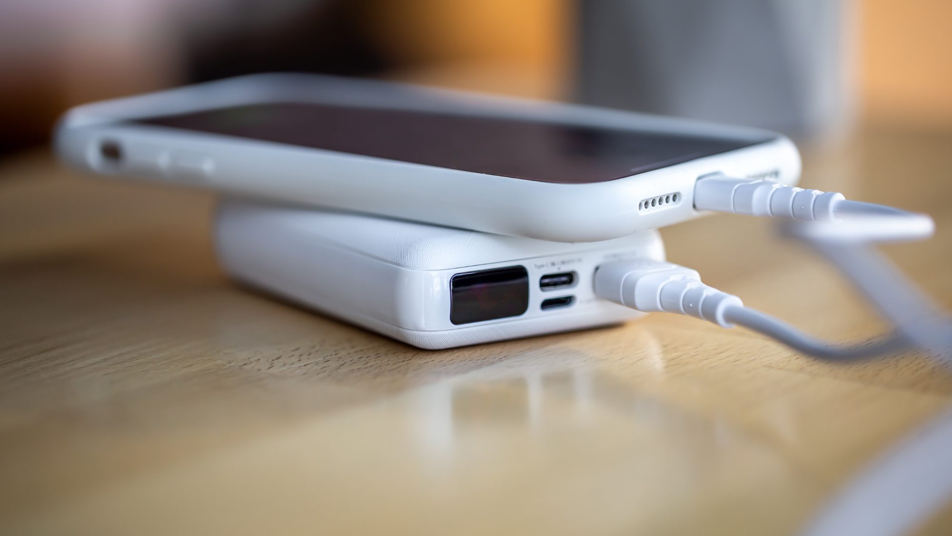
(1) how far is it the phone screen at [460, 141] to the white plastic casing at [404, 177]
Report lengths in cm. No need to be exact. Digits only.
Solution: 4
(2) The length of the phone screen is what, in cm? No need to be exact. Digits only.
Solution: 15
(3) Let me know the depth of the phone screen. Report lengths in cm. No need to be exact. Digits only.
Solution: 36
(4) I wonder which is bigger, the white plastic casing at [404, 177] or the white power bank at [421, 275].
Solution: white plastic casing
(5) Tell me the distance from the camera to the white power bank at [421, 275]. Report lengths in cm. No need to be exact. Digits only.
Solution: 30
